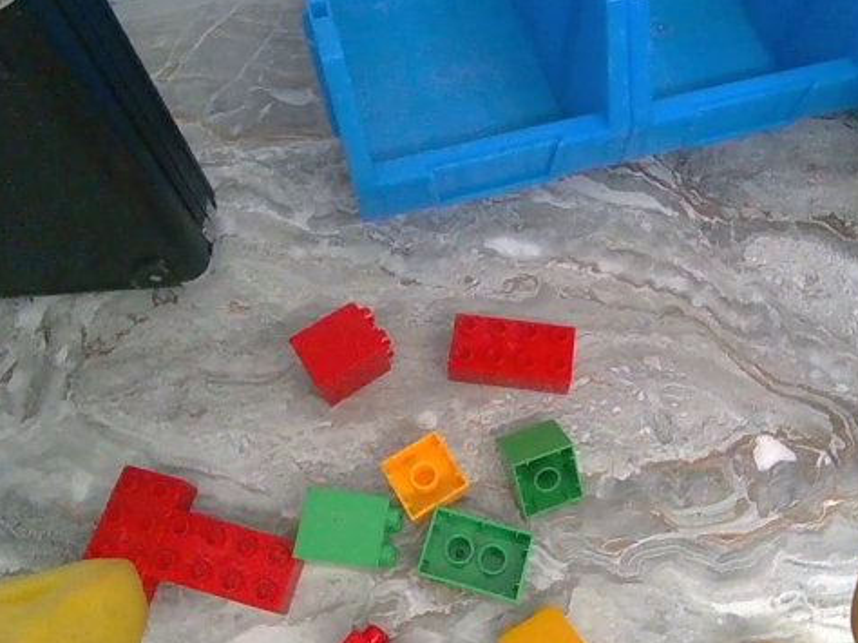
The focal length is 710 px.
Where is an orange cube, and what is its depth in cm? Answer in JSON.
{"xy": [426, 475], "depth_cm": 34.8}
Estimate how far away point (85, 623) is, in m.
0.08
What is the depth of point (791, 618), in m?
0.34
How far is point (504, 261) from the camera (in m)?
0.41
